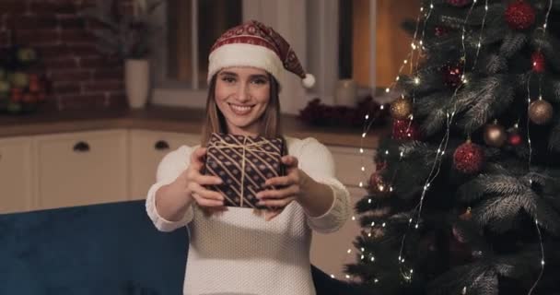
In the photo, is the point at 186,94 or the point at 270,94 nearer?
the point at 270,94

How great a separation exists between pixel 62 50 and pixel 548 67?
2700 millimetres

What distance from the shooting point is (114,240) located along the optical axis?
2.67 metres

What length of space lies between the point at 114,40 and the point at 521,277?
2.65m

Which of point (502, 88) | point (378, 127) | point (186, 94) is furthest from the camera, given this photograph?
point (186, 94)

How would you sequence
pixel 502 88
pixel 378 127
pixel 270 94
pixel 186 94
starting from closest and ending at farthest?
pixel 270 94 → pixel 502 88 → pixel 378 127 → pixel 186 94

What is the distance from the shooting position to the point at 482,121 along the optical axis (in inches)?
110

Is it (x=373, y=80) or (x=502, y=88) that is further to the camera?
(x=373, y=80)

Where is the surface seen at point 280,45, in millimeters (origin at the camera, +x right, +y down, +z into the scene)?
(1, -202, 2217)

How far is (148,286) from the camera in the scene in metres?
2.67

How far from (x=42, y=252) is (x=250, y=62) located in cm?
79

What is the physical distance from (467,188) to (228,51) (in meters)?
0.95

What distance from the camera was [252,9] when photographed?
4.73m

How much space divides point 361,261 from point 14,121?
1713 mm

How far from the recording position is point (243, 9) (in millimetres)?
4785

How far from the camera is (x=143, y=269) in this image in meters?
2.68

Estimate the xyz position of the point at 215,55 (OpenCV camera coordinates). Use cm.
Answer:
(-13, -18, 218)

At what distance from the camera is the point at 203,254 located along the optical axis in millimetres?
2172

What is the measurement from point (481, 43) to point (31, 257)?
123 cm

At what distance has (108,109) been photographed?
16.2 ft

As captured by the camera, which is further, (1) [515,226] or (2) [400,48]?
(2) [400,48]

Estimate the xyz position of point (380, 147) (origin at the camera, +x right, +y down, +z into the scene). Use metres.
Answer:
(0.28, 0.00, 3.09)

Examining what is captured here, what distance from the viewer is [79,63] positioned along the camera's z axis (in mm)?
5020
